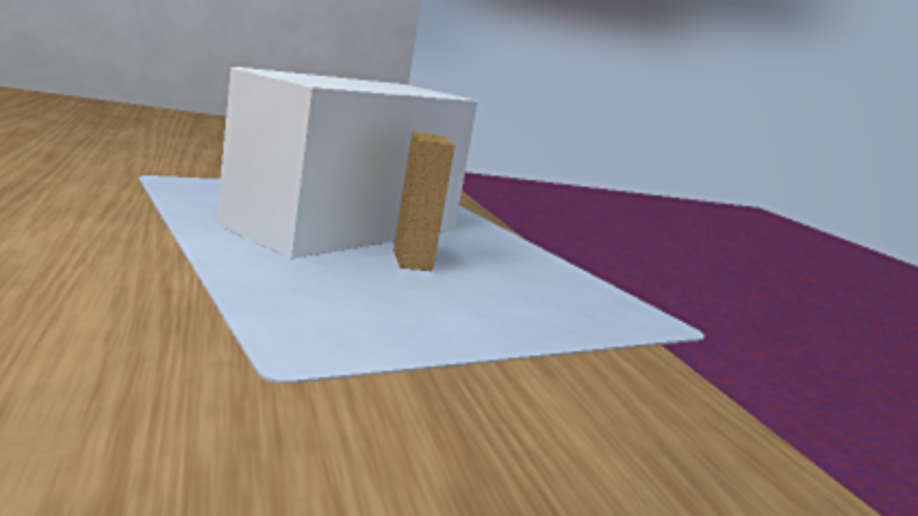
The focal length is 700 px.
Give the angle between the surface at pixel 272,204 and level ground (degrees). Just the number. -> 90
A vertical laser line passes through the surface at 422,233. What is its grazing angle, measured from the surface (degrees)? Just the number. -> 0
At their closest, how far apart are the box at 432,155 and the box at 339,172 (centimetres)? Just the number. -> 2.0
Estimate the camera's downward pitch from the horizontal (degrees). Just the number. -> 16
